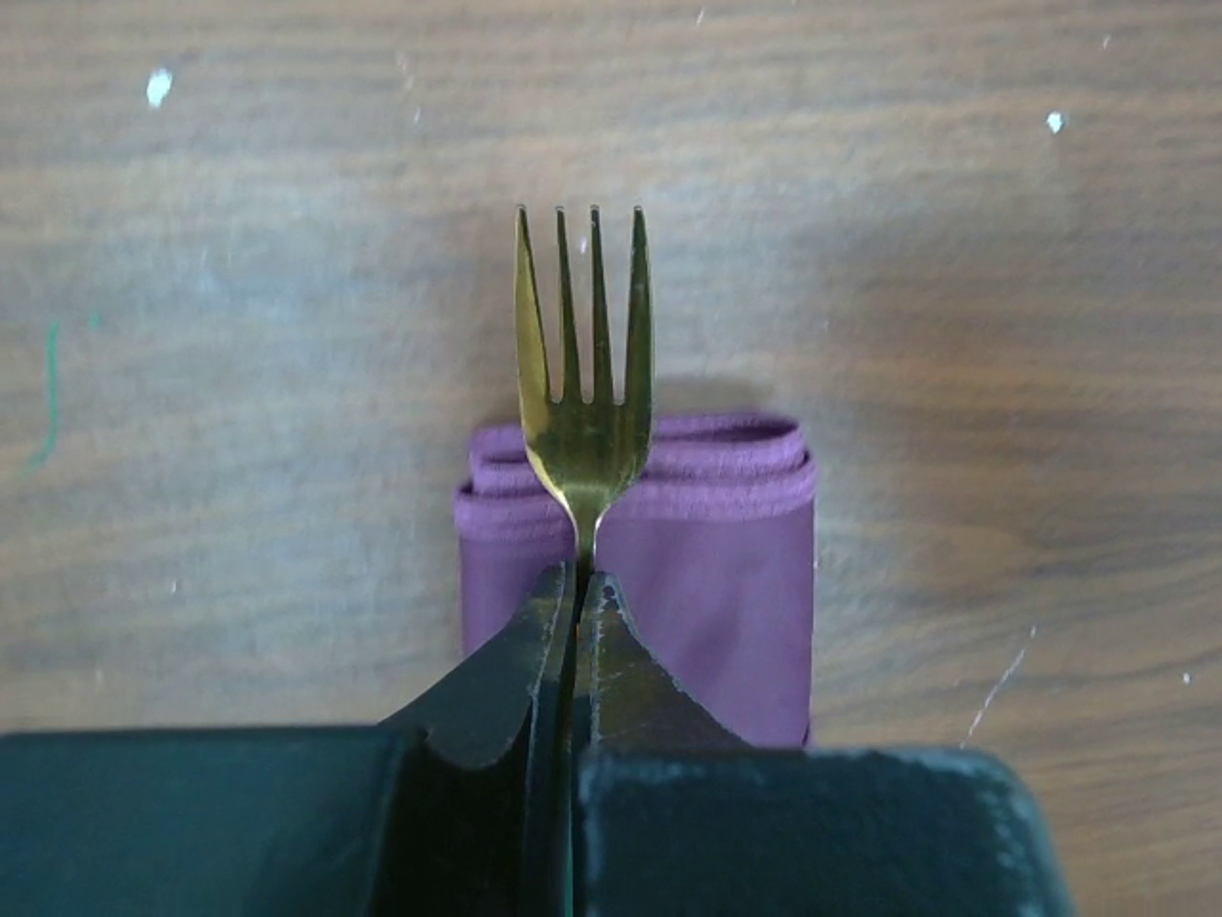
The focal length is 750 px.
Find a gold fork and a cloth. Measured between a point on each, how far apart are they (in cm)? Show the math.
Gold fork: at (587, 447), depth ≈ 13.8 cm
Cloth: at (707, 543), depth ≈ 15.5 cm
Difference across the image ≈ 3.1 cm
Depth difference = 15.5 - 13.8 = 1.7 cm
Straight-line distance = √(difference across the image² + depth difference²) = √(3.1² + 1.7²) = 3.5 cm
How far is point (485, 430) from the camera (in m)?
0.16
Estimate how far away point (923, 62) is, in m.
0.16
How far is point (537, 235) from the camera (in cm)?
16.0
